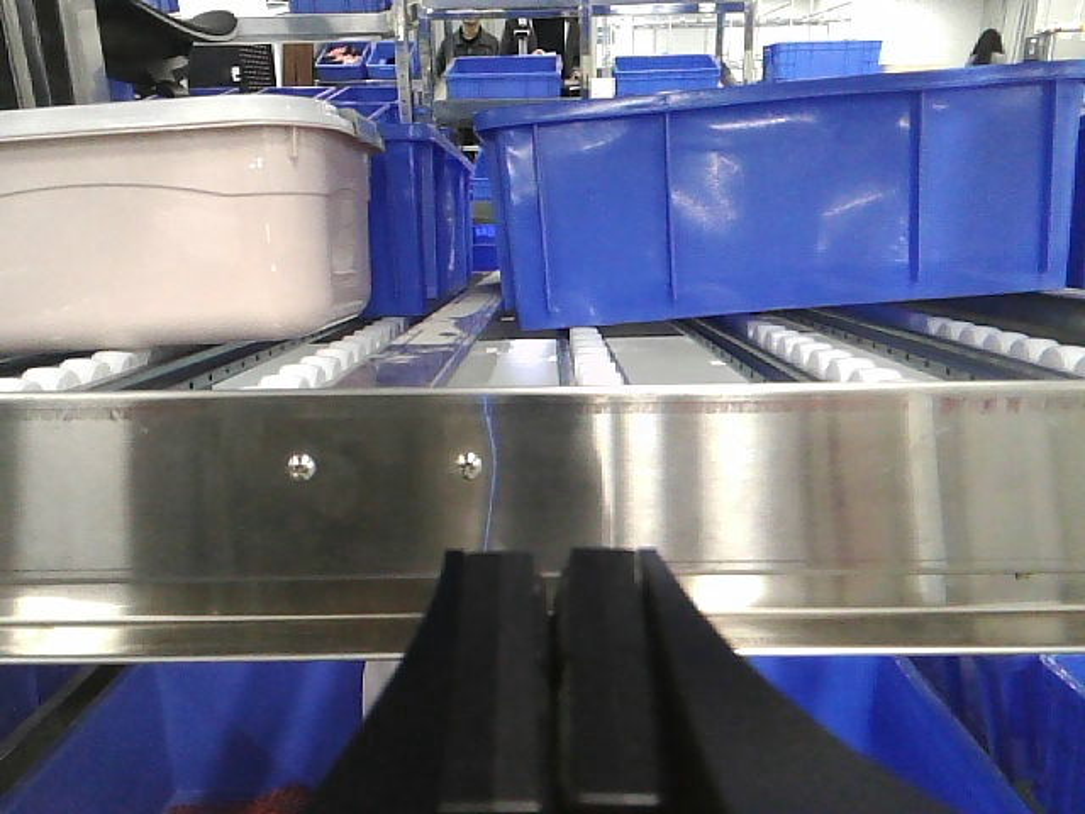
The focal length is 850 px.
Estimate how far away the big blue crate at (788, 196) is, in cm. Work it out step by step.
True size ≈ 16.5 cm
Edge pixels: (779, 83), (797, 308)
Apparent size = √((797 - 779)² + (308 - 83)²) = 226 px
Distance from the camera = focal length × true size / apparent size = 850 × 16.5 / 226 = 62.1 cm
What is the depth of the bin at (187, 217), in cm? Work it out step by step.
True size ≈ 14.7 cm
Edge pixels: (183, 97), (193, 343)
Apparent size = √((193 - 183)² + (343 - 97)²) = 246 px
Distance from the camera = focal length × true size / apparent size = 850 × 14.7 / 246 = 50.8 cm
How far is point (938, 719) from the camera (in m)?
0.759
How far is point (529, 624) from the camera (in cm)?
9.5
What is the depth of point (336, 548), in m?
0.295
